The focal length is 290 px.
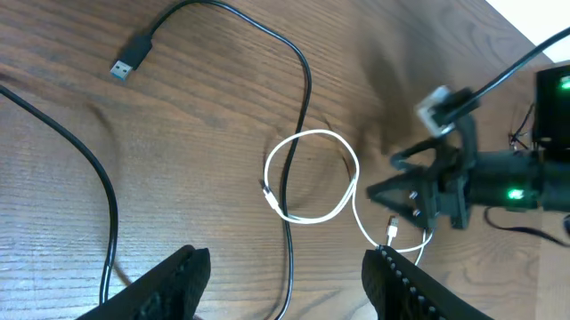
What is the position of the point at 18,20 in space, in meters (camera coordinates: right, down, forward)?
(-0.190, -0.100, 0.203)

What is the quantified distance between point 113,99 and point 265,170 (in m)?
0.155

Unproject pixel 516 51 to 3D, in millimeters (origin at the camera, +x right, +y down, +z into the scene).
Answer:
(529, -253, 661)

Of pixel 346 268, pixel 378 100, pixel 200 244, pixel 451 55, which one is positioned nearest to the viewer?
pixel 200 244

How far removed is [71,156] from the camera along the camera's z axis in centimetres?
22.1

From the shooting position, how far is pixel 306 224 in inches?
13.63

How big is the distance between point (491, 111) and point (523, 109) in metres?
0.172

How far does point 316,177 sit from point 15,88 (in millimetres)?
282

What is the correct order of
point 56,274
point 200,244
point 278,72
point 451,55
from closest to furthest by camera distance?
1. point 56,274
2. point 200,244
3. point 278,72
4. point 451,55

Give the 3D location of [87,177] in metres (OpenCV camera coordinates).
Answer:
(-0.158, 0.013, 0.227)

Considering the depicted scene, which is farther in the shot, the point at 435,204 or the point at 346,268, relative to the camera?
the point at 346,268

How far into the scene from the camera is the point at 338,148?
0.371 metres

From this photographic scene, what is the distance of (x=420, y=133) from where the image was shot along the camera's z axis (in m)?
0.466

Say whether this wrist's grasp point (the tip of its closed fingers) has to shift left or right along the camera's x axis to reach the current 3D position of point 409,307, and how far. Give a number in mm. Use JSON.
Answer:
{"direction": "right", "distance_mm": 31}

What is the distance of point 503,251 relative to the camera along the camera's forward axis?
2.132 feet

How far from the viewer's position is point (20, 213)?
20.6 cm

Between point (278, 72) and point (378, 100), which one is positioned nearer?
point (278, 72)

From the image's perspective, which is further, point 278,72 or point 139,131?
point 278,72

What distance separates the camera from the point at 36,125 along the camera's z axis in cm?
21.0

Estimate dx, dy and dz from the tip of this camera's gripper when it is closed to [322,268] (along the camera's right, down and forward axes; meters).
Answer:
(0.046, 0.101, 0.265)

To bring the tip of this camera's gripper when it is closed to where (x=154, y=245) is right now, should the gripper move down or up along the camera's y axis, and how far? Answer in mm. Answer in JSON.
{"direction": "down", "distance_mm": 42}

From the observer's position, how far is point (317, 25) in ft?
1.137

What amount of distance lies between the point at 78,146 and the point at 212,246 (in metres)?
0.144

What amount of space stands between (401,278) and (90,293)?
0.256 m

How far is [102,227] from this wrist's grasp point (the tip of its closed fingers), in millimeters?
205

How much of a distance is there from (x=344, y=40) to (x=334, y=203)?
20.9cm

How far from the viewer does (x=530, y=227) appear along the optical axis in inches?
28.82
